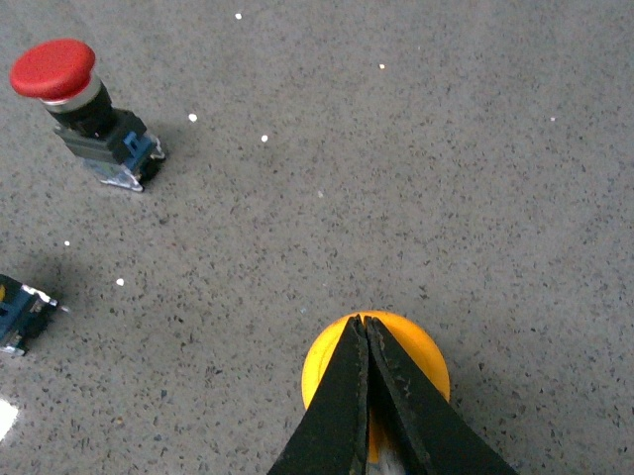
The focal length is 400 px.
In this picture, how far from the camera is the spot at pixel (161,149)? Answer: ~24 cm
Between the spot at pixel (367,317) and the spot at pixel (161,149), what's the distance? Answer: ~20 cm
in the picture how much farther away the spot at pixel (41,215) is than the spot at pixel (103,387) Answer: ~5 cm
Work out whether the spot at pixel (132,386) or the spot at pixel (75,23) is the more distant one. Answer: the spot at pixel (75,23)
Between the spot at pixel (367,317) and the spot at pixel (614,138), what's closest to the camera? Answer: the spot at pixel (367,317)
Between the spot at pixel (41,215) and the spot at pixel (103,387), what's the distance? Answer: ~11 cm
